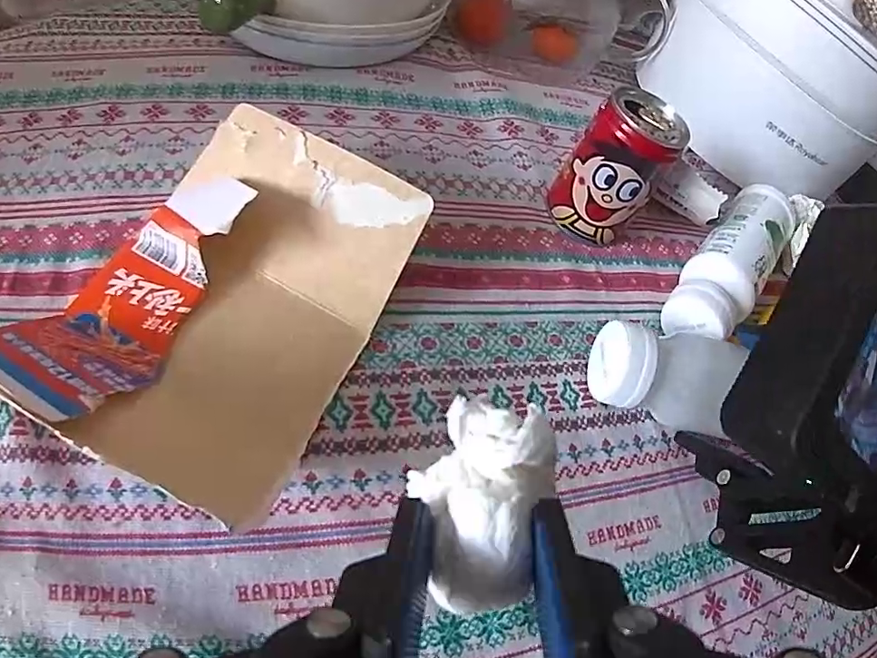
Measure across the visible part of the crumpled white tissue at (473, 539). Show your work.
True span ≈ 4.8 cm
Endpoints: (464, 614), (492, 405)
Span in pixels = sqrt((492 - 464)^2 + (614 - 405)^2) = 211 px
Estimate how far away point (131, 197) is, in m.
0.227
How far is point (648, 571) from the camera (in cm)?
22.9
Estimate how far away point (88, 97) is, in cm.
24.6
